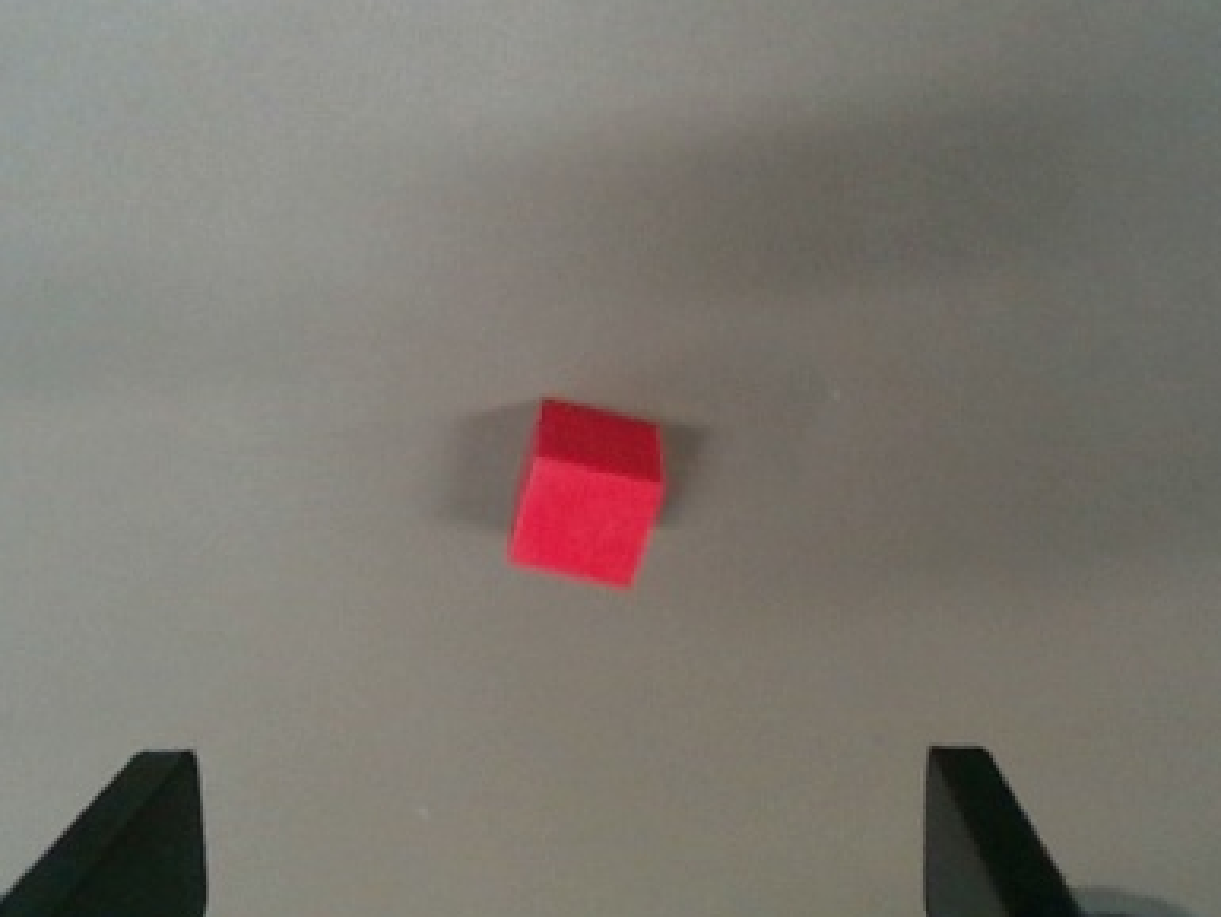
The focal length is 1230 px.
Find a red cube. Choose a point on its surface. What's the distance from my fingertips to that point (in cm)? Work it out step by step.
Where the fingertips would meet: at (566, 830), depth ≈ 16.4 cm
Red cube: at (588, 509), depth ≈ 32.9 cm
Ahead = object depth - fingertip depth = 32.9 - 16.4 = 16.5 cm
Right of the fingertips ≈ -0.4 cm
Down from the fingertips ≈ -2.4 cm
Total distance = √(ahead² + right² + down²) = √(16.5² + (-0.4)² + (-2.4)²) = 16.7 cm
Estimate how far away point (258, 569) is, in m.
0.372
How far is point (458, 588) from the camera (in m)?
0.377
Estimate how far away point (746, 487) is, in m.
0.364
